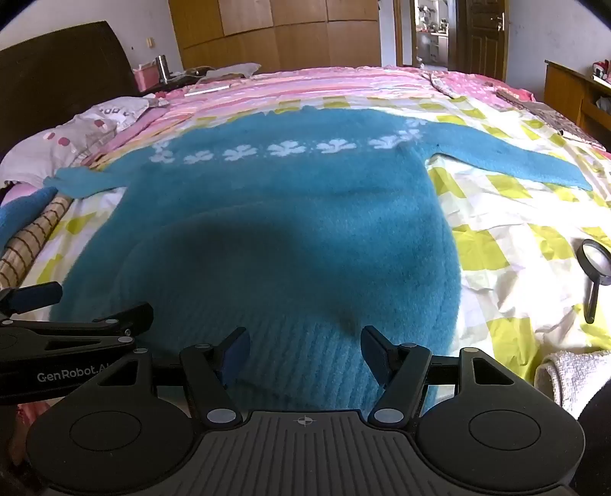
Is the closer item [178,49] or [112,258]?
[112,258]

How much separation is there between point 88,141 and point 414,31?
4.185 metres

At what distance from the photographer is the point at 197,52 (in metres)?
1.771

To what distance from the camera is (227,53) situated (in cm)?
180.0

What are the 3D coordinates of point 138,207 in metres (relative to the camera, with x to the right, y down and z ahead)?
(-0.224, -0.075, 0.327)

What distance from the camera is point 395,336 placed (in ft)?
0.546

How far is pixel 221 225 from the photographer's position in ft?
0.783

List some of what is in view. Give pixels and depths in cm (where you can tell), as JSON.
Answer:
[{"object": "bed sheet", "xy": [496, 237], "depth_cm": 24.0}, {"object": "magnifying glass", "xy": [595, 268]}, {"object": "white towel", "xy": [572, 374]}]

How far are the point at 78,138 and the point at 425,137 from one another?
820 millimetres

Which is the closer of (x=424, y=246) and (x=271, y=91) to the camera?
(x=424, y=246)

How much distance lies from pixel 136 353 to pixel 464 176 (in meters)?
0.384

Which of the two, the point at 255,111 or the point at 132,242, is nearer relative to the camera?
the point at 132,242

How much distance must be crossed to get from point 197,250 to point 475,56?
122.59 inches

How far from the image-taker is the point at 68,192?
0.407 m

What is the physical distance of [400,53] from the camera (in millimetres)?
2100

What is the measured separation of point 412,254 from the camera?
0.215 metres

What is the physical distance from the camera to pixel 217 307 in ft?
0.671

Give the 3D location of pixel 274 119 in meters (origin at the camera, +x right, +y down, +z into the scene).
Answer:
(-0.060, -0.269, 0.480)
